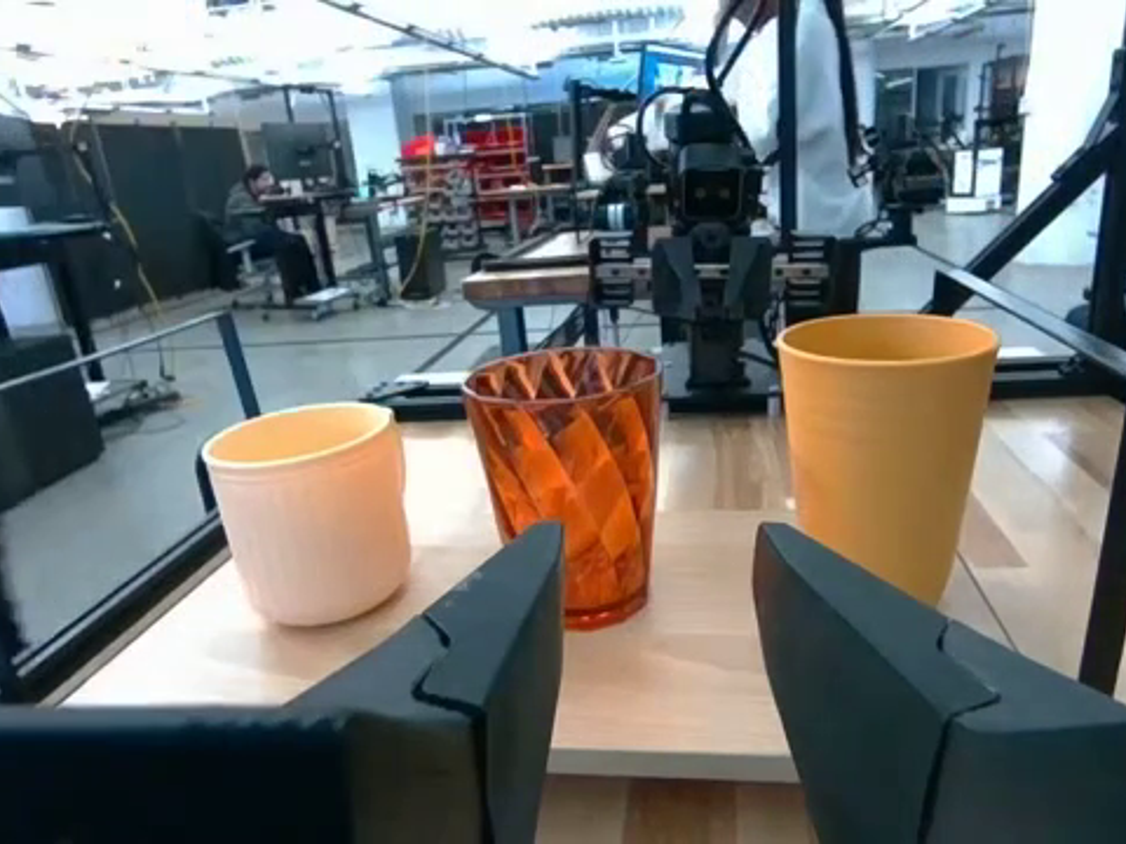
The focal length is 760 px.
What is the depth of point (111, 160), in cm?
385.5
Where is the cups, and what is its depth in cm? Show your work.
Position in the image: (561, 479)
Opposite edges: (489, 488), (655, 488)
Apparent span = 655 - 489 = 166 px
Real span ≈ 7.6 cm
Depth = focal length × real span / apparent span = 760 × 7.6 / 166 = 34.8 cm
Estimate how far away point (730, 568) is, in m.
0.40
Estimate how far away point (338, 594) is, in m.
0.36
